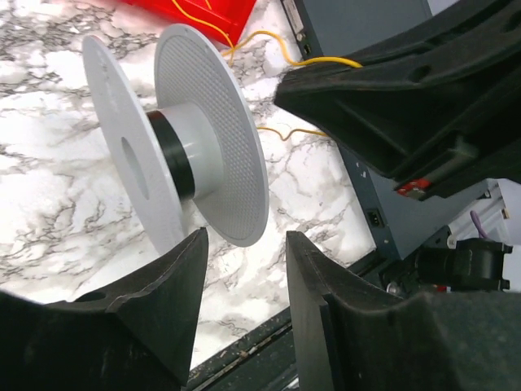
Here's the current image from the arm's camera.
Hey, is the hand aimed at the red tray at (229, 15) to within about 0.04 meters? no
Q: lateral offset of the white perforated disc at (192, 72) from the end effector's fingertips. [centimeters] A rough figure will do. 5 centimeters left
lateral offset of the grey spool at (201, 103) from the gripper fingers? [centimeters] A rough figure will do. 4 centimeters left
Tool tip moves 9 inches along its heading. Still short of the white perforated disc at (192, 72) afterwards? no
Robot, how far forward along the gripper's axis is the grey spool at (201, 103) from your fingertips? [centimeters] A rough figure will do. 14 centimeters
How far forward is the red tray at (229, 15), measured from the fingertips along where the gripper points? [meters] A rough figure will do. 0.36 meters
